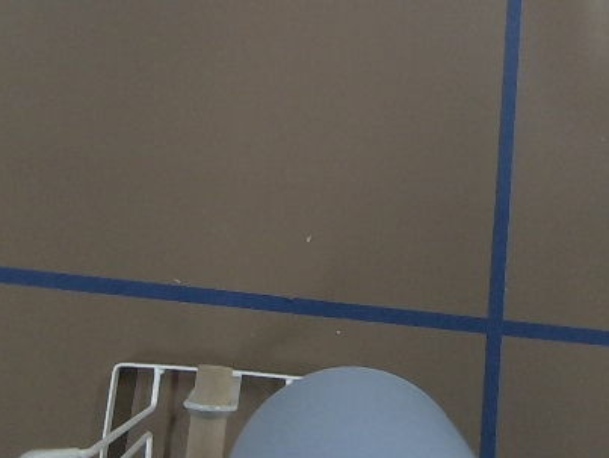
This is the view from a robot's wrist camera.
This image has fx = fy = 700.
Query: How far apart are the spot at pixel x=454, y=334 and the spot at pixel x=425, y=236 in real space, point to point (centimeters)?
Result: 6.5 cm
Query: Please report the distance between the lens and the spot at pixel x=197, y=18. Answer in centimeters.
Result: 46.9 cm
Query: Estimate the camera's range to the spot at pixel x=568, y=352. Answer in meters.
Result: 0.453 m
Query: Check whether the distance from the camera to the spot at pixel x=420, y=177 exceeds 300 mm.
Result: yes
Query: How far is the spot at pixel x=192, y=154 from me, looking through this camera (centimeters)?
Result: 45.7 cm
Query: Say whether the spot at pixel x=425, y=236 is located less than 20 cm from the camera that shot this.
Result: no
